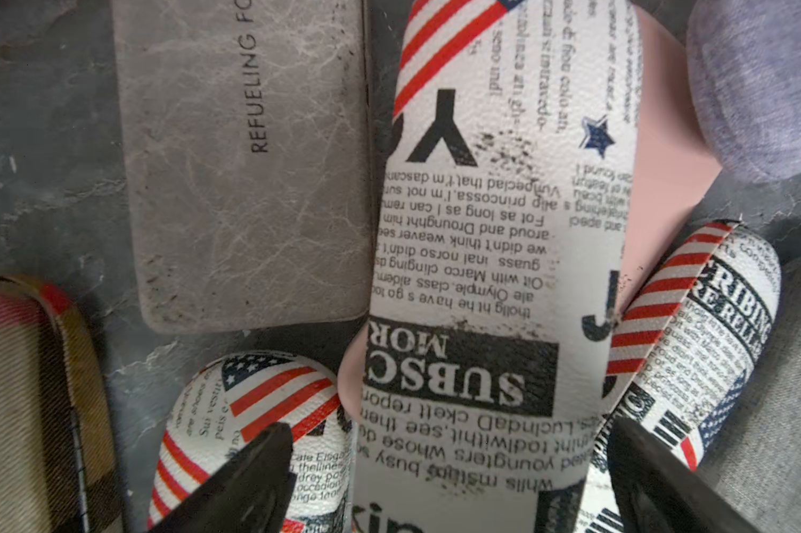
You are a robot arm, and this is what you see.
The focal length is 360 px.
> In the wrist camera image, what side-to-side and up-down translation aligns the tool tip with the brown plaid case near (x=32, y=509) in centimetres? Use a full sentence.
To center the brown plaid case on the tool axis, the gripper moves 12.0 centimetres to the left and 2.1 centimetres down.
